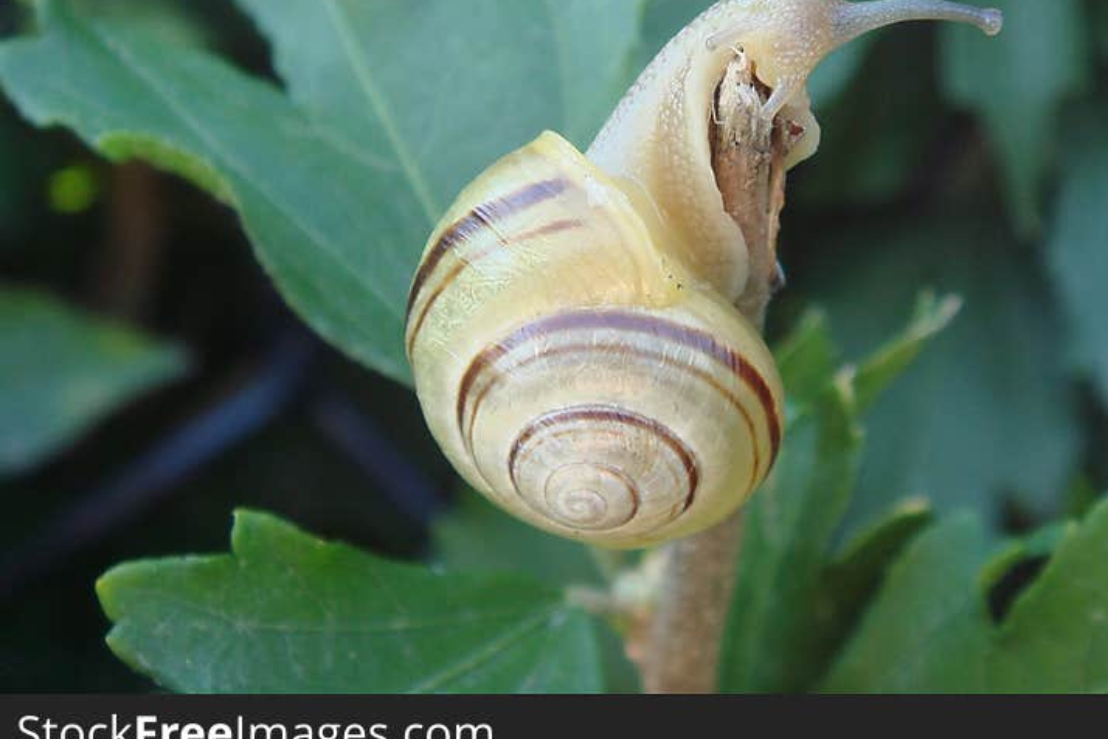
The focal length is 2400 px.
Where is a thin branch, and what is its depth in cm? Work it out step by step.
Pixel: (720, 542)
Edges: (683, 691), (748, 67)
Apparent size = sqrt((748 - 683)**2 + (691 - 67)**2) = 627 px
Real size ~ 3.3 cm
Distance = focal length * real size / apparent size = 2400 * 3.3 / 627 = 12.6 cm
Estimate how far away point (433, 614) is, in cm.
12.8
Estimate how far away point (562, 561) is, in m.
0.164
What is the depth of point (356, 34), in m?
0.141
